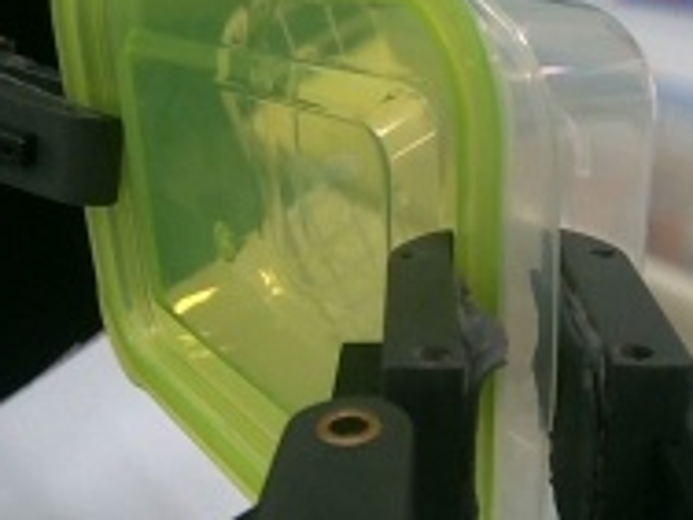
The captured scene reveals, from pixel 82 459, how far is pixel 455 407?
508mm

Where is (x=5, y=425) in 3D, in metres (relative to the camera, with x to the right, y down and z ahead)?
(-0.234, 0.115, 0.583)

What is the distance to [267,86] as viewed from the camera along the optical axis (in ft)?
0.557

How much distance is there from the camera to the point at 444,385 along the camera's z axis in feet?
0.240

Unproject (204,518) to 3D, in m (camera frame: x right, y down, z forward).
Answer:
(-0.080, 0.148, 0.471)

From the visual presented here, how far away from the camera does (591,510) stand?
75mm

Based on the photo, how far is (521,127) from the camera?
0.293 feet

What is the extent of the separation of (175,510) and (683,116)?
39.2 centimetres

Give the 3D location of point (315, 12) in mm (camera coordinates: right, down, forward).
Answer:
(-5, -46, 149)

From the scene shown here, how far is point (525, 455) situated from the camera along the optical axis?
0.307ft

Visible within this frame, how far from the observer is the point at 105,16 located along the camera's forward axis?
0.639ft

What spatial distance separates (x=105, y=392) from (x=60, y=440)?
0.140 ft

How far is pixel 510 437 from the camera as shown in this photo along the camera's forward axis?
0.305 feet

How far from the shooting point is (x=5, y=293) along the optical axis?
1.217 meters

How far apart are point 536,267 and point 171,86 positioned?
0.394 ft

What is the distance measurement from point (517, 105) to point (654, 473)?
4.2cm

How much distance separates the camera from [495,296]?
0.091m
